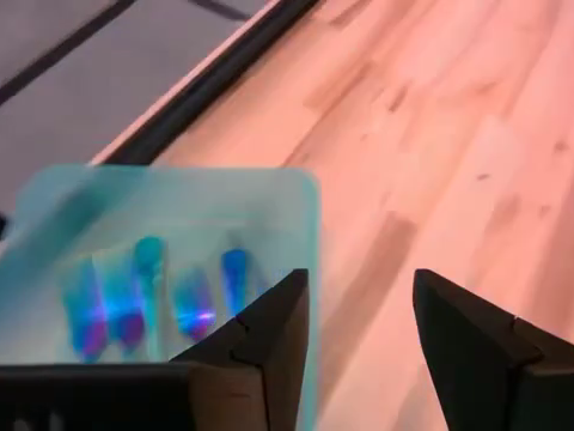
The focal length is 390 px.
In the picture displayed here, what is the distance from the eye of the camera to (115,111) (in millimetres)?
1546

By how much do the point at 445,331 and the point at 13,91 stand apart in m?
2.00

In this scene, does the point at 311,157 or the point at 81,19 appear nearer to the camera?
the point at 311,157

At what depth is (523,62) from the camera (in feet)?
1.28

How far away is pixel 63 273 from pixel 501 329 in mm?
305

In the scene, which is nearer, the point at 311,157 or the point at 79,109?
the point at 311,157

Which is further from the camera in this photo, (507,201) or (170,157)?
(170,157)

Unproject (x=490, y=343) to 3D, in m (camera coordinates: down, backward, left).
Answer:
(0.021, -0.062, -0.034)

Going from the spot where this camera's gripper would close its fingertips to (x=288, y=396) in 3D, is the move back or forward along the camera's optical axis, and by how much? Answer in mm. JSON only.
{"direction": "back", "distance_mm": 30}

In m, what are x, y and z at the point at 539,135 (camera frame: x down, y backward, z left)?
(-0.076, -0.345, -0.241)

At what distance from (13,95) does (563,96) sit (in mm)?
1898

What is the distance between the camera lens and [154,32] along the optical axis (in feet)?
5.68

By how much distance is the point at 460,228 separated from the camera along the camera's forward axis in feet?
1.00

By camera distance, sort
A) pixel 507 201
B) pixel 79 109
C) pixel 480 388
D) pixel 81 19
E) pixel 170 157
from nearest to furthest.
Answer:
pixel 480 388
pixel 507 201
pixel 170 157
pixel 79 109
pixel 81 19

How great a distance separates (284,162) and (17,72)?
72.38 inches

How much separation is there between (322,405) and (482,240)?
178 mm

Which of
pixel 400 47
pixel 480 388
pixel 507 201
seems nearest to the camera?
pixel 480 388

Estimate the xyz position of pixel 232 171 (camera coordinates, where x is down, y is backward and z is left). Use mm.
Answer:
(-38, -341, 46)

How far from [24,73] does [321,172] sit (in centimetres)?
183.3

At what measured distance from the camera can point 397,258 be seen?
297mm

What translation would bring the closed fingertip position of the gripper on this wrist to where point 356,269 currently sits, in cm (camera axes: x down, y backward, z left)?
(2.2, -18.7, -3.3)

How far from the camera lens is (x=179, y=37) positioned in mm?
1704

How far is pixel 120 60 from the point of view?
167.4cm

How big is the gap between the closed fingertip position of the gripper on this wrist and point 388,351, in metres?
0.18

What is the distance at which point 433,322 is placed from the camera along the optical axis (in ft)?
0.28

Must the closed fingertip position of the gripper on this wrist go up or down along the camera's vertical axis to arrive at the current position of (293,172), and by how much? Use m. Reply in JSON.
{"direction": "up", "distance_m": 0.057}

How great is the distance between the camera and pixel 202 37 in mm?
1693
